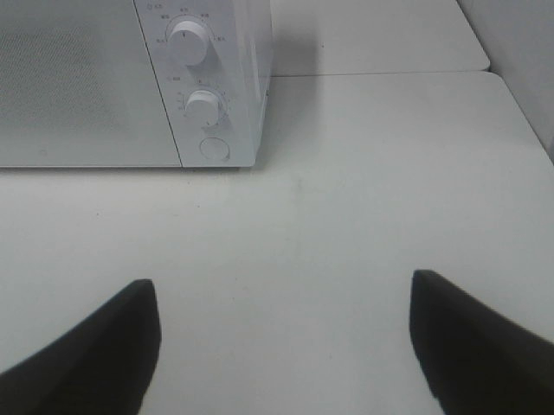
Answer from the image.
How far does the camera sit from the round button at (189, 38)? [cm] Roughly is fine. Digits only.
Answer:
40
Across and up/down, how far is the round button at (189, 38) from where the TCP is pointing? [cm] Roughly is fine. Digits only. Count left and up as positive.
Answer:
(+7, +6)
